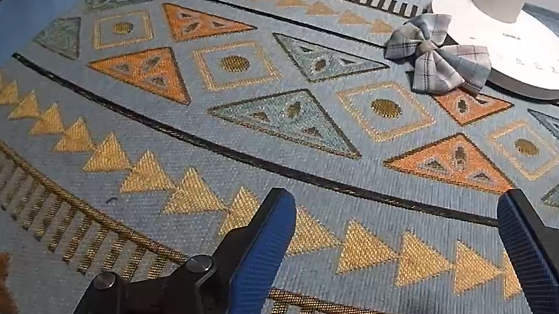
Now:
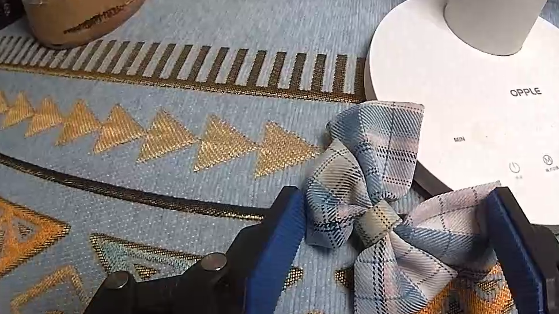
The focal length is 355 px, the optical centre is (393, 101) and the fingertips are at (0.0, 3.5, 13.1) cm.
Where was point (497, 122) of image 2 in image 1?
[495, 45]
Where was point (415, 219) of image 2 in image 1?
[445, 49]
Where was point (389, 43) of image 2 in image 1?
[442, 1]
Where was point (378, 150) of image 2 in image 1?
[429, 29]
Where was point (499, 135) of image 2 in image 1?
[494, 45]
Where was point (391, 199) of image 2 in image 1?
[434, 42]
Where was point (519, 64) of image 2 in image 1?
[510, 28]
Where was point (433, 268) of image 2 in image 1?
[452, 70]
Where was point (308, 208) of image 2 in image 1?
[395, 39]
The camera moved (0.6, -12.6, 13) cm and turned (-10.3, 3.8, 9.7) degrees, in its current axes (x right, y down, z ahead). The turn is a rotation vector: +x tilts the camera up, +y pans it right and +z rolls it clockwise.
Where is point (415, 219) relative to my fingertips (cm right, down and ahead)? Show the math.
Same point in image 1: (445, 49)
Lens distortion: small
Without the rotation = (445, 49) rotated by (10.3, -3.8, -9.7) degrees = (408, -24)
Parallax in y = -24 - 219 = -243 px
Pixels from centre = -24 - 101 = -125 px
Depth = (focal length * move down - pixels from centre * move ahead) / parallax = (355 * (-12.6) - (-125) * 13) / (-243) = (-4473 - (-1625)) / (-243) = -2848 / (-243) = 11.7 cm
Right of the camera: about 0.8 cm
Down from the camera: about 4.1 cm
From the fingertips = (right, down, depth) - fingertips = (0.8, 4.1, 11.7) - (0.0, 3.5, 13.1) = (0.8, 0.6, -1.4) cm
Would the fingertips close on that exact spot? yes
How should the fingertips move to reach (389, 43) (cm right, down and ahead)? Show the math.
Same point in image 1: (442, 1)
Lens distortion: small
Without the rotation = (442, 1) rotated by (10.3, -3.8, -9.7) degrees = (397, -77)
Parallax in y = -77 - 43 = -120 px
Pixels from centre = -77 - 101 = -178 px
Depth = (focal length * move down - pixels from centre * move ahead) / parallax = (355 * (-12.6) - (-178) * 13) / (-120) = (-4473 - (-2314)) / (-120) = -2159 / (-120) = 18.0 cm
Right of the camera = (x - centre x) * depth / focal length = (389 - 393) * 18.0 / 355 = -0.2 cm
Down from the camera = (y - centre y) * depth / focal length = (43 - 101) * 18.0 / 355 = -2.9 cm
From the fingertips = (right, down, depth) - fingertips = (-0.2, -2.9, 18.0) - (0.0, 3.5, 13.1) = (-0.2, -6.4, 4.9) cm
Would the fingertips close on that exact spot? no
